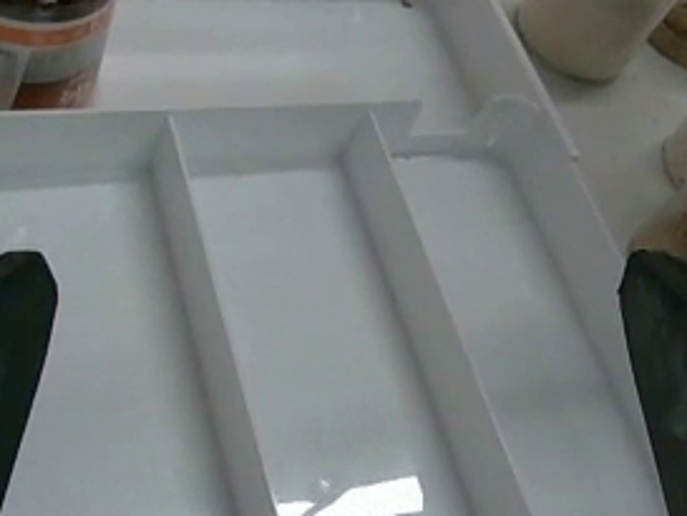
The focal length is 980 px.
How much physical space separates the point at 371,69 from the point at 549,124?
0.089 meters

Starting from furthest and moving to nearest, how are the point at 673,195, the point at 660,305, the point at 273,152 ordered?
the point at 673,195
the point at 273,152
the point at 660,305

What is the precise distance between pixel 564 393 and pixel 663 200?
0.135m

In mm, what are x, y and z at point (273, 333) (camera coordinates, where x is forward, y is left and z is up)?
(350, 25, -26)

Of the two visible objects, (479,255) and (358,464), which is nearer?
(358,464)

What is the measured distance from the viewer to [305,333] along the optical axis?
1.164ft

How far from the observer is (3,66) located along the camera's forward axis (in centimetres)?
31.8

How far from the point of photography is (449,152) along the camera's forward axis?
0.424m

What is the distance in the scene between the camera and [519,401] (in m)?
0.371

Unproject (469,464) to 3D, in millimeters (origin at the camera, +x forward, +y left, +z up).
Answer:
(342, -43, -70)

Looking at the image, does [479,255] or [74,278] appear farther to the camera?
[479,255]

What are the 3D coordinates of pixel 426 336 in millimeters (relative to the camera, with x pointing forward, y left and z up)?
(358, -30, -28)

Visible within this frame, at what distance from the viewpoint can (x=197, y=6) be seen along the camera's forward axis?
1.404 ft

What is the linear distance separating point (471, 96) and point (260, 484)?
0.734 ft

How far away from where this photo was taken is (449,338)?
347 millimetres

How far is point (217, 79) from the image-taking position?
16.06 inches

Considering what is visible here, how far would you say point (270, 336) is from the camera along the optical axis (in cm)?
34.9

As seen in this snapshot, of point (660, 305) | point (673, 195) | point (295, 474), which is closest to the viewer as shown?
point (660, 305)

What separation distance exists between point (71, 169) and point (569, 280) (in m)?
0.202

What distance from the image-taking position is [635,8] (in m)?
0.454

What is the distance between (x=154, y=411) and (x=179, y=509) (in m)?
0.032

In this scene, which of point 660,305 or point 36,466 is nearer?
point 660,305

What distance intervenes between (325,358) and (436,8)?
205 mm
